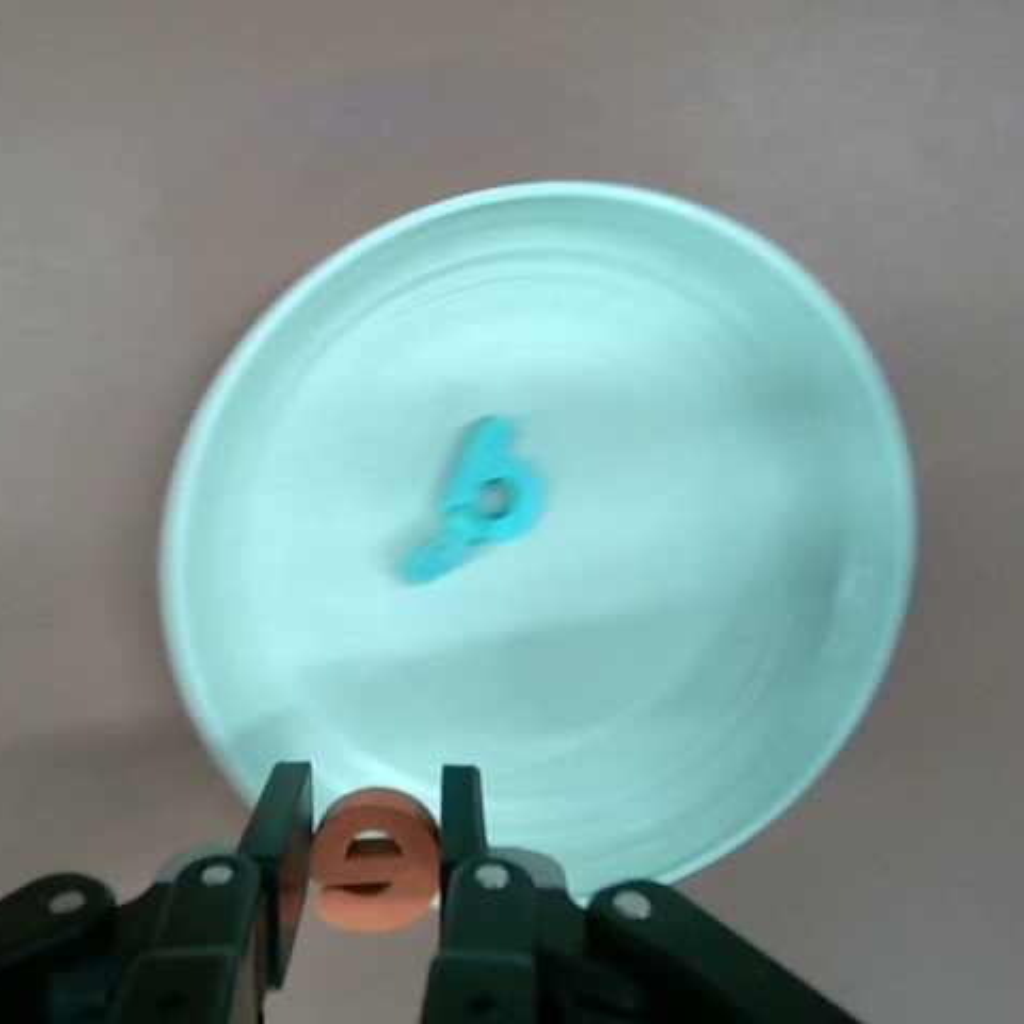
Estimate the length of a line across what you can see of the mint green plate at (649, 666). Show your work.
Real size: about 19.5 cm
Edges: (195, 422), (899, 623)
Size in pixels = sqrt((899 - 195)^2 + (623 - 422)^2) = 732 px
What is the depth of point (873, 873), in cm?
27.4
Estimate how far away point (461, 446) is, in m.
0.227
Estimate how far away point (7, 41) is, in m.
0.199
